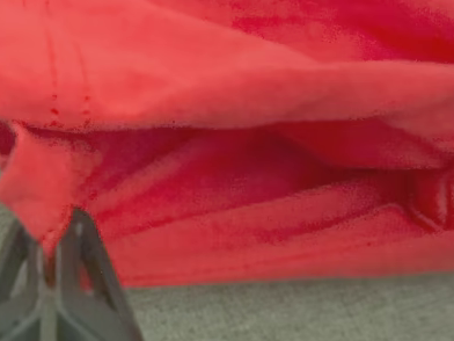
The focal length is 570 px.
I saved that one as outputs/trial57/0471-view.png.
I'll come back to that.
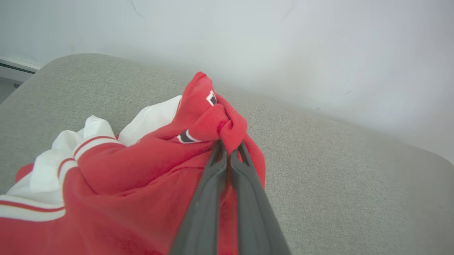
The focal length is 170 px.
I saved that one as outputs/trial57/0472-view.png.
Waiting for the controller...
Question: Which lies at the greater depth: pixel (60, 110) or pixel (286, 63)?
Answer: pixel (286, 63)

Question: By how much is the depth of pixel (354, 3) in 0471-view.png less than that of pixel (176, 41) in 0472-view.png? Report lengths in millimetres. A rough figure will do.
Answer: 244 mm

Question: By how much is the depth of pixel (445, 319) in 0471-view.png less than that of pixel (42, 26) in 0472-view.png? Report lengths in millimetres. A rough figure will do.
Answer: 258 mm

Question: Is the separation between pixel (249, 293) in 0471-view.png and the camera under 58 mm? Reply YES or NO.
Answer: NO

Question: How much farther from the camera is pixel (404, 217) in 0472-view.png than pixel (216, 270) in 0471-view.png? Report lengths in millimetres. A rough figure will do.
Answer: 138 mm

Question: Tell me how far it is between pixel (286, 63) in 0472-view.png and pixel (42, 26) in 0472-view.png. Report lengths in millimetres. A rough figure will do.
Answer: 602 mm

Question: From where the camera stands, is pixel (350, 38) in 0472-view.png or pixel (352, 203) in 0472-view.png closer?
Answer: pixel (352, 203) in 0472-view.png

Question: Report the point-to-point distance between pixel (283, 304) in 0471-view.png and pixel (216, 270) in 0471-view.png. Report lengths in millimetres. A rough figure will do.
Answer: 17 mm

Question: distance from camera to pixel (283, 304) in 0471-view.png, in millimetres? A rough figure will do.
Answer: 124 mm

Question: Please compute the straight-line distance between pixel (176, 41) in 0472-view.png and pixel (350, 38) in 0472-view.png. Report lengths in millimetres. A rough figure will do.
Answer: 368 mm

